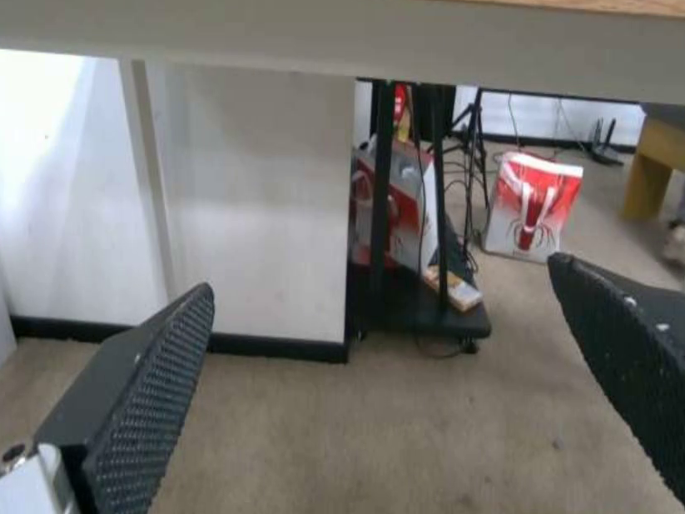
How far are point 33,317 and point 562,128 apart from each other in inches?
121.01

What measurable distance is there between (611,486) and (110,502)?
1.054m

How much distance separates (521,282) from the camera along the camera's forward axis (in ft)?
4.789

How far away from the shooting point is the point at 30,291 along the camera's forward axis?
1061mm

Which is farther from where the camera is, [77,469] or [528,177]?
[528,177]

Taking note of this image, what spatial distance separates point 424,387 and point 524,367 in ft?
1.004

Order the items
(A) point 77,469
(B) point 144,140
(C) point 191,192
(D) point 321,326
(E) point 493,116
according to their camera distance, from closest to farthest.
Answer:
(A) point 77,469 < (B) point 144,140 < (C) point 191,192 < (D) point 321,326 < (E) point 493,116

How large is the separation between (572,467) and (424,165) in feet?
2.178

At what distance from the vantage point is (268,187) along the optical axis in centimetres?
93.8

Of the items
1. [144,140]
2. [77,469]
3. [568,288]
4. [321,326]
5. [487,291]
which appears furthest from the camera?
[487,291]

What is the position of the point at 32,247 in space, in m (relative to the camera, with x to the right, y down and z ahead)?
(-0.779, -0.019, 1.015)

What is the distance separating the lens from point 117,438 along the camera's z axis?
0.071 m

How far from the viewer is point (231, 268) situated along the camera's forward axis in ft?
3.327

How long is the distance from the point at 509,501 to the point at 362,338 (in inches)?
19.48

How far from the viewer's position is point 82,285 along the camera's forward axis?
1.051m

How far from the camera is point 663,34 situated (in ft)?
0.754

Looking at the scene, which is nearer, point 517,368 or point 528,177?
point 517,368

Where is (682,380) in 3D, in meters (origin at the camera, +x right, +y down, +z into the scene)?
(0.060, 0.016, 0.070)

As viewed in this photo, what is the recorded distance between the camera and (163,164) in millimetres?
925

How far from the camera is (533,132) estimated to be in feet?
9.329

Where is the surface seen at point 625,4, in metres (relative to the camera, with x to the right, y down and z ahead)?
(0.146, -0.098, 0.202)

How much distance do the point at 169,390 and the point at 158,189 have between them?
86.4 centimetres

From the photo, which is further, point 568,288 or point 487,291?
point 487,291
